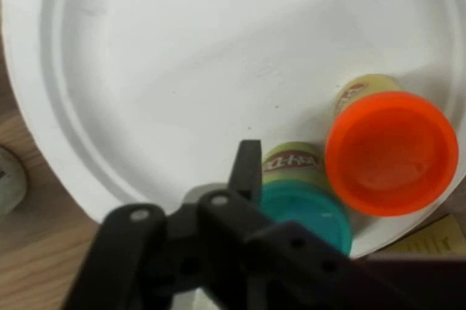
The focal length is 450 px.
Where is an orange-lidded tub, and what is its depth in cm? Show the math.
Location: (391, 154)
Endpoints: (343, 200), (436, 107)
Size in the image = √((436 − 343)² + (200 − 107)²) = 132 px
Real size ≈ 5.0 cm
Depth = focal length × real size / size in the image = 450 × 5.0 / 132 = 17.0 cm
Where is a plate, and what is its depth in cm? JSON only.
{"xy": [247, 12], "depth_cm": 20.6}
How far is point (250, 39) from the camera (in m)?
0.211
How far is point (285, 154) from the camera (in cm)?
21.4
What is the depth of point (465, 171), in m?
0.218
